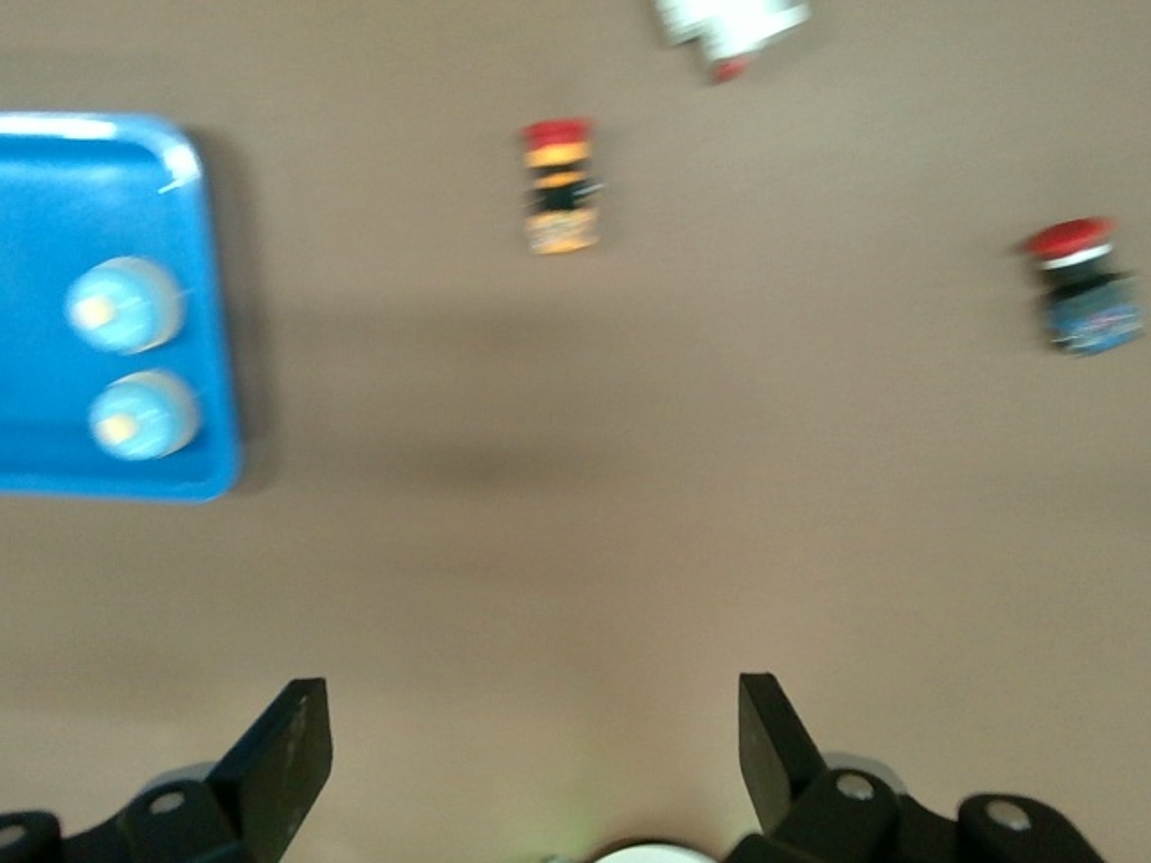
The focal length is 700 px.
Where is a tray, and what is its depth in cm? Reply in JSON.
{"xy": [98, 187], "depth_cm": 47.8}
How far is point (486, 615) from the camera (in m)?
0.56
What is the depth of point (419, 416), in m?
0.51
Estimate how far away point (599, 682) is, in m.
0.56
